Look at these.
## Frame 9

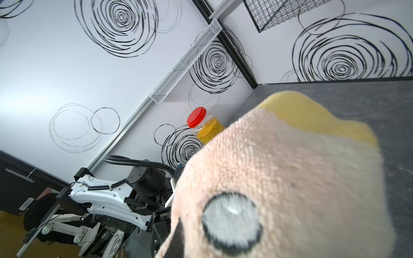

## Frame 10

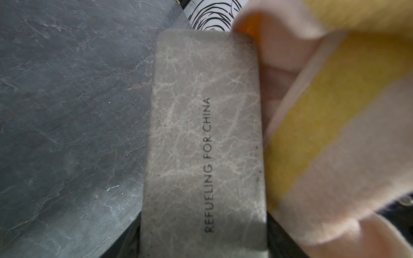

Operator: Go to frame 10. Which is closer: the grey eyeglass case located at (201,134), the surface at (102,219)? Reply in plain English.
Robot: Between the surface at (102,219) and the grey eyeglass case located at (201,134), the nearer to the camera turns out to be the grey eyeglass case located at (201,134).
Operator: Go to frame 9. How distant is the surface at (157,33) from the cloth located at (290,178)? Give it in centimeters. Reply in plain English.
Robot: From the cloth located at (290,178) to the surface at (157,33) it is 78.9cm.
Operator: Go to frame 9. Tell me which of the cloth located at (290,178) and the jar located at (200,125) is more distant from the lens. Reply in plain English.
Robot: Of the cloth located at (290,178) and the jar located at (200,125), the one sitting further away is the jar.
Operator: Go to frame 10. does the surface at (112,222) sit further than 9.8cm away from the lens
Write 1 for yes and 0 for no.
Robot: 1
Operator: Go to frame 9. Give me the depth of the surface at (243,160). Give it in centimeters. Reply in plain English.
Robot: The scene depth at the surface at (243,160) is 6.4cm.
